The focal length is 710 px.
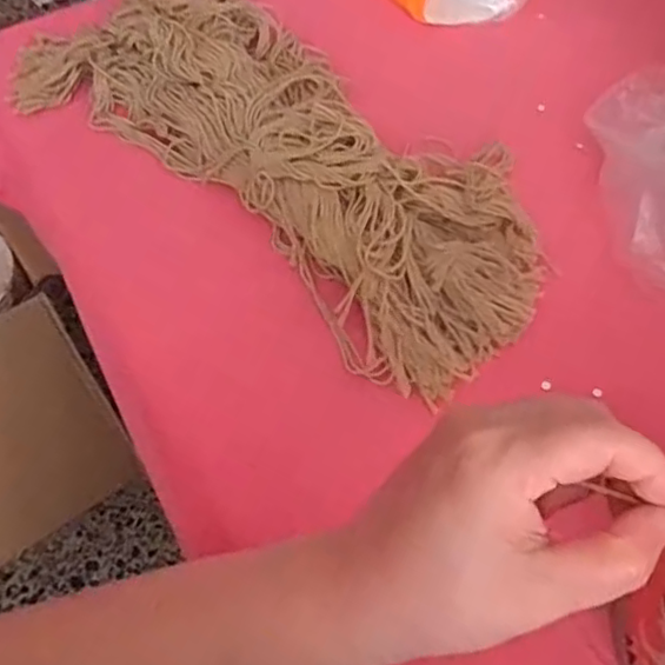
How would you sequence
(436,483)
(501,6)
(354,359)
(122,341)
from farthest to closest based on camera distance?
(501,6)
(122,341)
(354,359)
(436,483)

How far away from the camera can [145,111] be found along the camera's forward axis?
48.9 centimetres

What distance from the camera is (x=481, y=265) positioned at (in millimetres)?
407

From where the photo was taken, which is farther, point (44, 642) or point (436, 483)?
point (44, 642)

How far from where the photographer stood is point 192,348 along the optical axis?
17.55 inches

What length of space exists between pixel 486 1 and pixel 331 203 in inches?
11.66

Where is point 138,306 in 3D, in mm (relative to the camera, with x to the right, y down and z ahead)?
(-118, -16, 436)

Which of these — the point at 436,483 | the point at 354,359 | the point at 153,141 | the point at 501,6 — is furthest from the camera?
the point at 501,6

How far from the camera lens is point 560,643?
1.062 feet

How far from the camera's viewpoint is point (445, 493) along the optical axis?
0.723ft

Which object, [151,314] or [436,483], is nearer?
[436,483]

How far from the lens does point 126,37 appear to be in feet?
1.604

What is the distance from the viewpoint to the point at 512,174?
485 millimetres

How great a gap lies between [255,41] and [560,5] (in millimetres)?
260

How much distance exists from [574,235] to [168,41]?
296mm

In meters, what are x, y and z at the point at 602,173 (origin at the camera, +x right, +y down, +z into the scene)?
(0.178, -0.105, 0.463)

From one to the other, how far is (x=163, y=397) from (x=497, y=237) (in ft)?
0.738

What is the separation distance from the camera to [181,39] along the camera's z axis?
47.1 centimetres

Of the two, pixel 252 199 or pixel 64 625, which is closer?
pixel 64 625

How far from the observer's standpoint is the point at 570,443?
216mm

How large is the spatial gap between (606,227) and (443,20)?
255mm

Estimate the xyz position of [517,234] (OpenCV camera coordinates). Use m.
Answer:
(0.111, -0.059, 0.422)

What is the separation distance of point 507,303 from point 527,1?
33.2 cm
